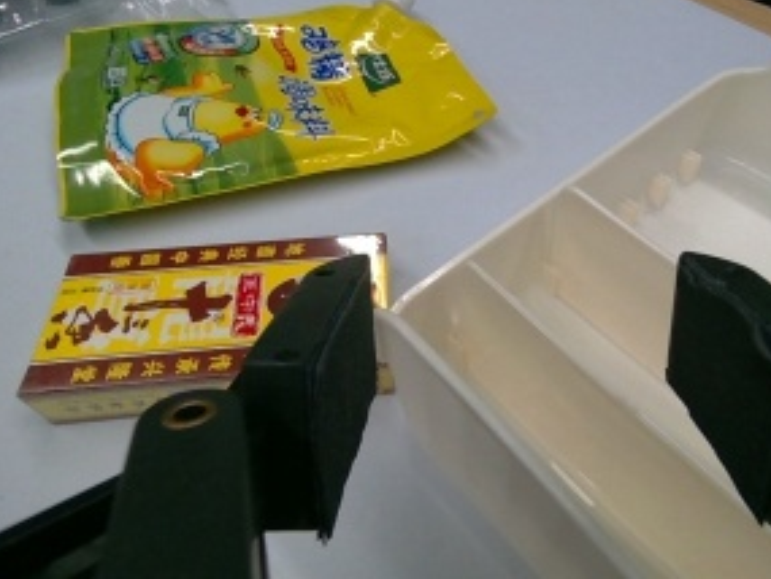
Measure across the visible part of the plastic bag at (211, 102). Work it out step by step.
True size ≈ 19.8 cm
Endpoints: (60, 128), (457, 61)
Apparent size = √((457 - 60)² + (128 - 61)²) = 403 px
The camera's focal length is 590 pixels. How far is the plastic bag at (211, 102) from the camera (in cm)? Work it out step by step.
Depth = focal length × true size / apparent size = 590 × 19.8 / 403 = 29.0 cm
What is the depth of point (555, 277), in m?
0.232
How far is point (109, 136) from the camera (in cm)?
26.8
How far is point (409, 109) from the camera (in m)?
0.308
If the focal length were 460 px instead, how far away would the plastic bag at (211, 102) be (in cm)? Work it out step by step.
Depth = focal length × true size / apparent size = 460 × 19.8 / 403 = 22.6 cm
